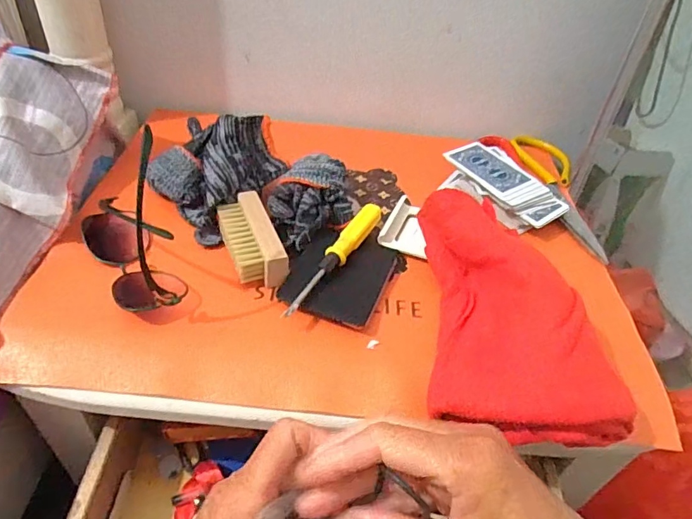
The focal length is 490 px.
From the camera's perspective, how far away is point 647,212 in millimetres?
1217

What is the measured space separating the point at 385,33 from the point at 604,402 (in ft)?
1.481

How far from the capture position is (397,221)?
0.473 m

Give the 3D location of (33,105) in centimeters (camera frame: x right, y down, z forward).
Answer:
(-27.8, -13.7, 42.5)

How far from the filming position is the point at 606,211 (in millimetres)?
1206

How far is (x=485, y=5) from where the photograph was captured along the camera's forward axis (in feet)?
1.771

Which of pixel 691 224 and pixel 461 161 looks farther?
pixel 691 224

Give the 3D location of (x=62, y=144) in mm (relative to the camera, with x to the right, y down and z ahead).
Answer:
(-259, -105, 438)

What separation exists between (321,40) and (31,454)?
54.3cm

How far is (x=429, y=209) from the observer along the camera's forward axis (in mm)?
415

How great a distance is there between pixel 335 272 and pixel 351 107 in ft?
0.942

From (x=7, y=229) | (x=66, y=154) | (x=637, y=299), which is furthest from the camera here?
(x=637, y=299)

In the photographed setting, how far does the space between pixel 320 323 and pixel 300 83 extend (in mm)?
353

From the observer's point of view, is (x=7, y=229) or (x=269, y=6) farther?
(x=269, y=6)

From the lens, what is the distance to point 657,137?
121.7 centimetres

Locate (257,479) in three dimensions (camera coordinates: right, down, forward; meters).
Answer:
(-0.043, 0.107, 0.236)

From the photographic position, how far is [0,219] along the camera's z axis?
38.1 cm

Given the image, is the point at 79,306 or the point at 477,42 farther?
the point at 477,42

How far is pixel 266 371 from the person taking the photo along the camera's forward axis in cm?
35.3

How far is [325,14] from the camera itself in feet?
1.825

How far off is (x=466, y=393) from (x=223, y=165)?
0.928 ft

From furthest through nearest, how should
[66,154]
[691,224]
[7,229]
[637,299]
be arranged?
[691,224], [637,299], [66,154], [7,229]

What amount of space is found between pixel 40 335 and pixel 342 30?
0.446 m
